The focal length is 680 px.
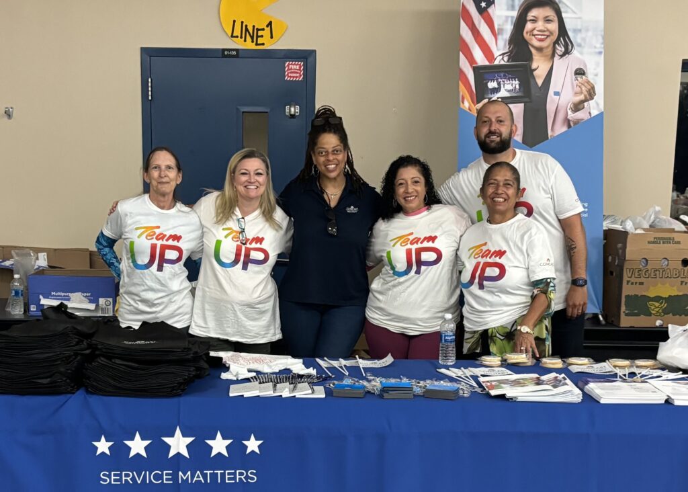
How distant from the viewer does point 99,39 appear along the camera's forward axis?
4.16 meters

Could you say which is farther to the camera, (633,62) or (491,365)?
(633,62)

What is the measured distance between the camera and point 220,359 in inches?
93.0

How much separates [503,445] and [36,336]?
1.40m

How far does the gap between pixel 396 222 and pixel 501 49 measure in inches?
58.0

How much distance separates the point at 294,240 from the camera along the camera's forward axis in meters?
2.91

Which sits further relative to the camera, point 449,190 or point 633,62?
point 633,62

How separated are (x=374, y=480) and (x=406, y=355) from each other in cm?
91

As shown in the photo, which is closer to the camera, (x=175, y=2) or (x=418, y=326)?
(x=418, y=326)

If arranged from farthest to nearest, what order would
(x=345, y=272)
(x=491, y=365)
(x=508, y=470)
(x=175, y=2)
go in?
(x=175, y=2)
(x=345, y=272)
(x=491, y=365)
(x=508, y=470)

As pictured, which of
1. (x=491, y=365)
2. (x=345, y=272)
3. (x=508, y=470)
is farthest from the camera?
(x=345, y=272)

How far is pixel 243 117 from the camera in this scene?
167 inches

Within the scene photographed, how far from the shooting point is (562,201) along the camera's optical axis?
3.03 metres

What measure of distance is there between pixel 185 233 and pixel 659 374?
1859 mm

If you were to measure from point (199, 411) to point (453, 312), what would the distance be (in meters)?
1.24

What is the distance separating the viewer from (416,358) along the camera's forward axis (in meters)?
2.79

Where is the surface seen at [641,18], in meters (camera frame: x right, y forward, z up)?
(1.84, 4.23, 1.41)

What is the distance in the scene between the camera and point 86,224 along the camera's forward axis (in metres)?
4.31

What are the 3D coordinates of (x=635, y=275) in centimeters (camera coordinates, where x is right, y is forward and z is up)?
(151, 355, -15)

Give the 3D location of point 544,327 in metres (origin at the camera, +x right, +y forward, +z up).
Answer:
(0.78, 2.64, -0.32)

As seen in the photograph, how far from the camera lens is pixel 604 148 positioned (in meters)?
4.31

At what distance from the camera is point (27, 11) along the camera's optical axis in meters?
4.15

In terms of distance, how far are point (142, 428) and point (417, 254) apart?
1313 millimetres
